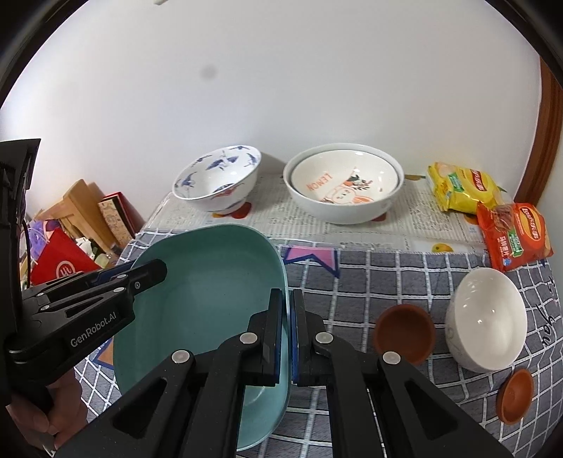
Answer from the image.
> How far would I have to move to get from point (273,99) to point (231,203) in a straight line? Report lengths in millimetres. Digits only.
217
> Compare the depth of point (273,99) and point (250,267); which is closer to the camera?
point (250,267)
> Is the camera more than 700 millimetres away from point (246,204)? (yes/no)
No
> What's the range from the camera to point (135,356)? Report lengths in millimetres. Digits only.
116
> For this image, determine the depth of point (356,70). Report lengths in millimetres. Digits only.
278
